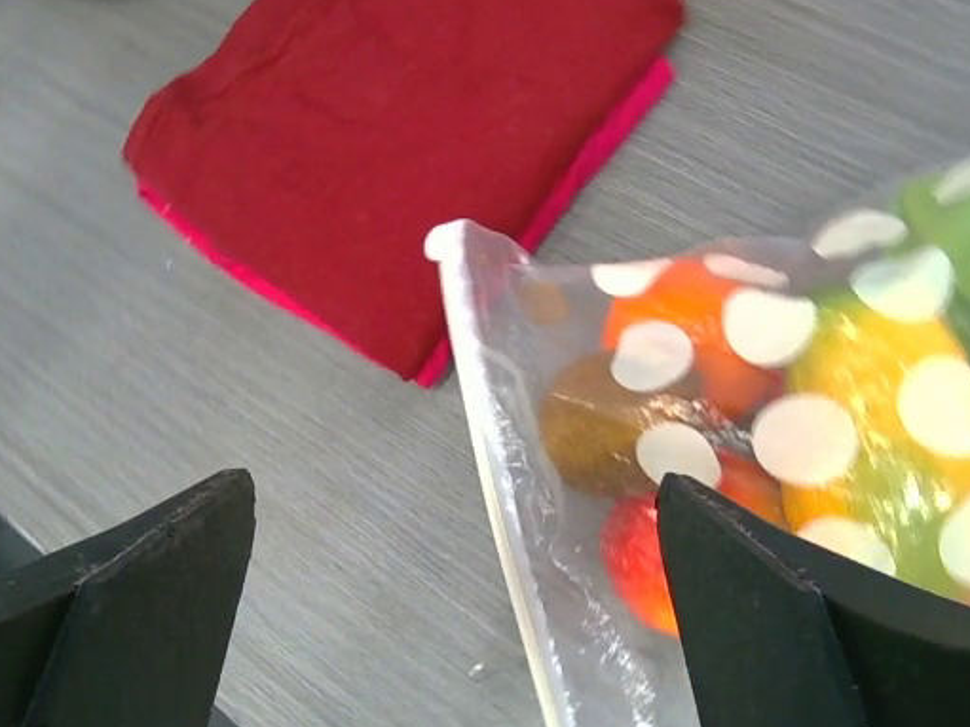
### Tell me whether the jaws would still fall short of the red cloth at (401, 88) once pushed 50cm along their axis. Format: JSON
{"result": false}

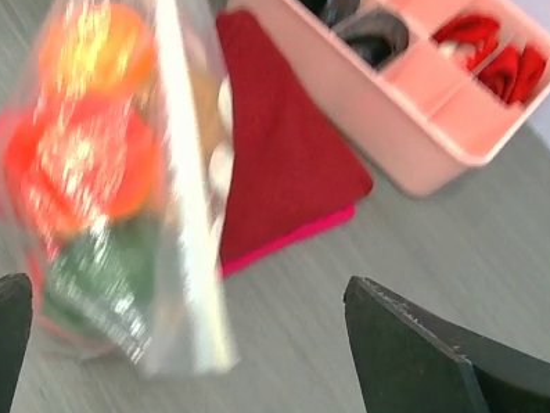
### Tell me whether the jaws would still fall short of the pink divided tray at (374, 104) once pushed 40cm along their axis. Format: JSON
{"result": false}

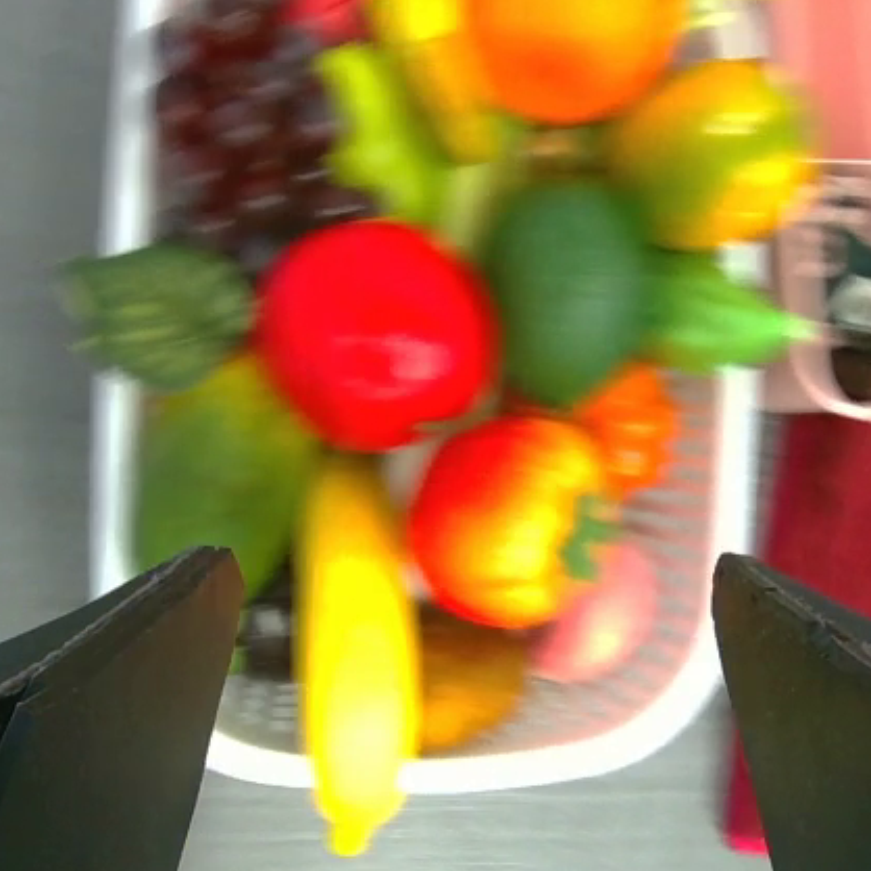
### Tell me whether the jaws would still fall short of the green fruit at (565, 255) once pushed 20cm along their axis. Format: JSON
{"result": false}

